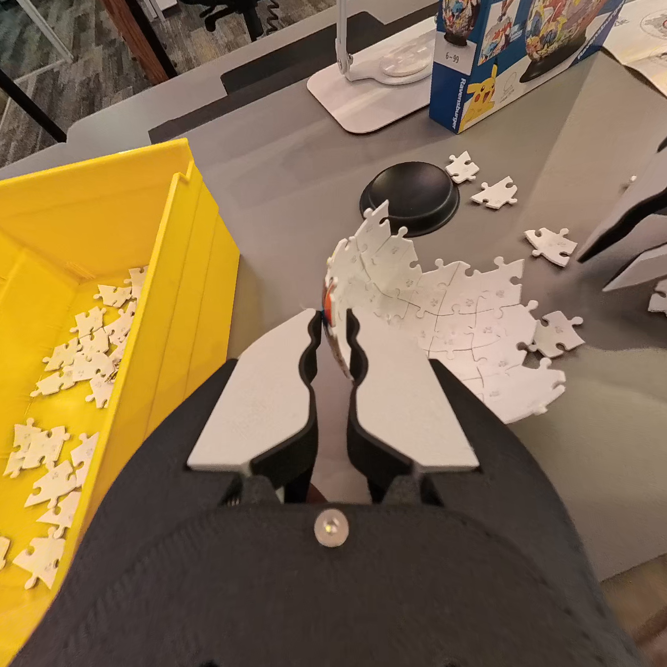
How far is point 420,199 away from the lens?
0.813ft

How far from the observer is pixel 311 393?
8.1cm

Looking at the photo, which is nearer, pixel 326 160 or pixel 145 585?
pixel 145 585

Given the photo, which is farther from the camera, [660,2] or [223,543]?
[660,2]

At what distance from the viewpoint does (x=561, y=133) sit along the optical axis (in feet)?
0.867

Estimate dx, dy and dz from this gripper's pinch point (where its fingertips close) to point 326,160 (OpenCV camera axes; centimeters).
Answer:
(-0.9, -18.3, 17.0)

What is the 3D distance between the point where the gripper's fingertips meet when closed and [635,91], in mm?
385

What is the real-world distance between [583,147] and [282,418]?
0.354m

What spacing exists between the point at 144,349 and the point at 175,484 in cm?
9.9

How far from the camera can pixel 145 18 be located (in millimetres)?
1277

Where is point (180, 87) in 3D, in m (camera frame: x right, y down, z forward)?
(-0.248, -0.398, 0.453)

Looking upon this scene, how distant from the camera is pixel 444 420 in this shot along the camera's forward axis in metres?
0.073

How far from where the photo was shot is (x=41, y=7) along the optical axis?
3.444 metres

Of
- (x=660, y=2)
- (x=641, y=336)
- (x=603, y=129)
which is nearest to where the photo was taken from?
(x=641, y=336)

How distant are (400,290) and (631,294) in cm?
16.0

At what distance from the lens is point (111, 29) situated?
2731 mm

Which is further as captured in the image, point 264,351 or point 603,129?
point 603,129

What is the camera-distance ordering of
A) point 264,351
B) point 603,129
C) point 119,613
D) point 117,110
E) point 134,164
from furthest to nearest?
point 117,110 → point 603,129 → point 134,164 → point 264,351 → point 119,613

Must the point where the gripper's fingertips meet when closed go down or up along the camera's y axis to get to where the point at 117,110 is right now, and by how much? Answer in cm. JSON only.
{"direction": "up", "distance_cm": 35.5}

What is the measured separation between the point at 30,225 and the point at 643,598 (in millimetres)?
489

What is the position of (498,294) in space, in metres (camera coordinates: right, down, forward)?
(0.103, -0.025, 0.174)

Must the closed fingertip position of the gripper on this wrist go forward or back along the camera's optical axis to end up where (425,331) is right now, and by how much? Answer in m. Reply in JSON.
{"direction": "forward", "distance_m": 0.042}

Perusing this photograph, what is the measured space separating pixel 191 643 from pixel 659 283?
29.5 cm

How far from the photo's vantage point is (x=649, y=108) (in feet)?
0.840

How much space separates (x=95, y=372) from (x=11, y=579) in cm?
14.4

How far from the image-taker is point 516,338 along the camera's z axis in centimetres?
16.6

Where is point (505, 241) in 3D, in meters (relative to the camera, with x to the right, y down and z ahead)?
(0.140, -0.075, 0.228)
